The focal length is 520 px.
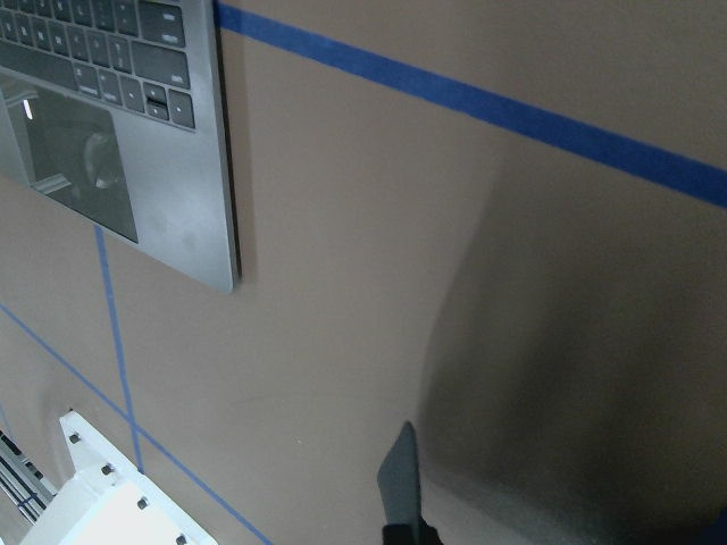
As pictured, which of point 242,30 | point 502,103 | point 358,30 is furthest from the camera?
point 242,30

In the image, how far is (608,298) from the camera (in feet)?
0.581

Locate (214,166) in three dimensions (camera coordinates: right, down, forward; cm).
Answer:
(-7.4, -5.2, 26.0)

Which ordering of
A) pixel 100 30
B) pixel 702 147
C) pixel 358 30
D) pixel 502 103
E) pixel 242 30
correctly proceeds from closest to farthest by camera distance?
pixel 702 147, pixel 502 103, pixel 358 30, pixel 242 30, pixel 100 30

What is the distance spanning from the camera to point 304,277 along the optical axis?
10.54 inches

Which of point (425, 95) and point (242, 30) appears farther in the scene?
point (242, 30)

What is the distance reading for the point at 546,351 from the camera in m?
0.200

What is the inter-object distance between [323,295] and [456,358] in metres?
0.075

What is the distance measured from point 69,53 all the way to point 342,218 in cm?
19.2

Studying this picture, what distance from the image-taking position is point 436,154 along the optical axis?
194mm

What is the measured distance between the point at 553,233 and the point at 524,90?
0.049 metres

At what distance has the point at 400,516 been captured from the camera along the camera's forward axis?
0.183 m

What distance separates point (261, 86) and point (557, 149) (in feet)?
0.431

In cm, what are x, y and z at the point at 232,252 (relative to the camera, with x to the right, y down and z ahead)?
(-7.1, -1.0, 28.5)

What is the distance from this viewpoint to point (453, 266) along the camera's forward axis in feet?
0.688

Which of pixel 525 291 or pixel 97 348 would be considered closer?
pixel 525 291

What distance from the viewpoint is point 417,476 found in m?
0.175

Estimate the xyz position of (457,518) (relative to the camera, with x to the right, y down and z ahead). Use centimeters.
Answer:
(4.9, 13.1, 27.6)

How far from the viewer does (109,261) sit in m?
0.394

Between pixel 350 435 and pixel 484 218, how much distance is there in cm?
16.6

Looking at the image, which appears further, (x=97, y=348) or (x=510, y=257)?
(x=97, y=348)

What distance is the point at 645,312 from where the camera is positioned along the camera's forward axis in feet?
0.562
